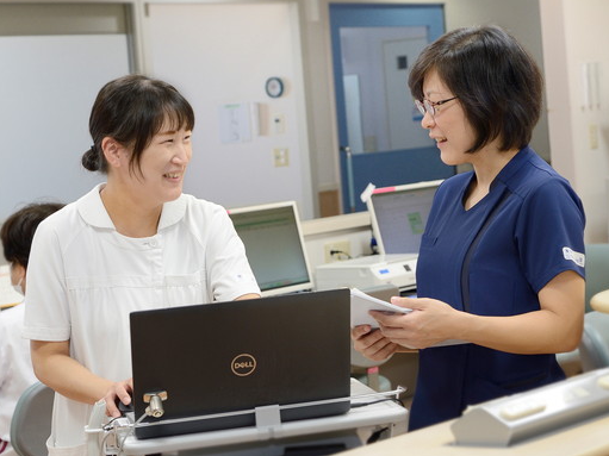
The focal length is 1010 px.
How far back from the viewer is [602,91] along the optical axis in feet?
19.3

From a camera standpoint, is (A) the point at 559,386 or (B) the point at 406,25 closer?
(A) the point at 559,386

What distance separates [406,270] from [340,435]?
277 centimetres

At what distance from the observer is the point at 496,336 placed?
5.54 ft

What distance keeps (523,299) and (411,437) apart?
395mm

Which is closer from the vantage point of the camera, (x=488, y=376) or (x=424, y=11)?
(x=488, y=376)

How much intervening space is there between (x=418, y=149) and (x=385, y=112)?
360 millimetres

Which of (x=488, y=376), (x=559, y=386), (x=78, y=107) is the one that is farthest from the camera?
(x=78, y=107)

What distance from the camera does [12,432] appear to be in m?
2.73

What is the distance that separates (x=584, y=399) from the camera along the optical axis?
1495 mm

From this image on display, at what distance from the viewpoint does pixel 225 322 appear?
62.9 inches

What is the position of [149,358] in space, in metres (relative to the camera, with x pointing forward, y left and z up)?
(1.58, 0.24, -0.21)

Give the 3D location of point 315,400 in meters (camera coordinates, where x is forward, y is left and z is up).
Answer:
(1.63, -0.02, -0.28)

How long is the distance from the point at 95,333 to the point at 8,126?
378 cm

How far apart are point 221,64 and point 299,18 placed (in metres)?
0.61

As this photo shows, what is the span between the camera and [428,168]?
23.2 ft

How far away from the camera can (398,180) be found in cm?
697

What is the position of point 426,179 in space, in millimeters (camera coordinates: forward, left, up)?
(7067, -850, 342)

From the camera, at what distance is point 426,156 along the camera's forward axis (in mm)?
7057

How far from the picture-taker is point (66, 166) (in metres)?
5.72

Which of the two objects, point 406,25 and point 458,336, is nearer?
point 458,336

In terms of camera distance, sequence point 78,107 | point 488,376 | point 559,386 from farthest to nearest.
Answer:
point 78,107
point 488,376
point 559,386

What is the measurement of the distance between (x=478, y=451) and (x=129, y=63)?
4901 mm
